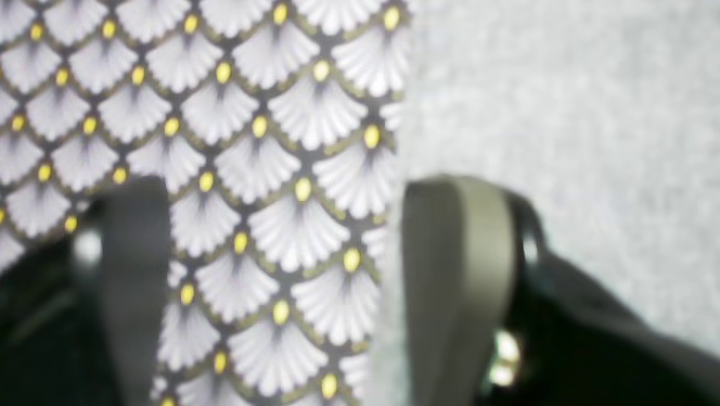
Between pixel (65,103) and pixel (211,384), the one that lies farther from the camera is pixel (65,103).
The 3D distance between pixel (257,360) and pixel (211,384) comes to 1.9 cm.
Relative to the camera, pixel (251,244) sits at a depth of 19.8 cm.
